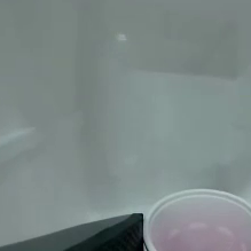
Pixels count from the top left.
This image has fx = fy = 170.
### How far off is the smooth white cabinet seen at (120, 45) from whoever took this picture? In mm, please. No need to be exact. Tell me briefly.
About 207mm from the camera.

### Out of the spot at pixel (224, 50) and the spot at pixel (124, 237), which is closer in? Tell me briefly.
The spot at pixel (124, 237) is closest.

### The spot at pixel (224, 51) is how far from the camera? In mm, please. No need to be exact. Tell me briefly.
I'd say 189mm.

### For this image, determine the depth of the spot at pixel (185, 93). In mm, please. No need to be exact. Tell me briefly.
About 211mm.

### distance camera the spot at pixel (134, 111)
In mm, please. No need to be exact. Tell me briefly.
It's roughly 222mm from the lens.

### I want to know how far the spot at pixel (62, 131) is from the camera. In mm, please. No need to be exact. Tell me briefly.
Around 215mm.

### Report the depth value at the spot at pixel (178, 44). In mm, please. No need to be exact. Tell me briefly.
Close to 199mm.

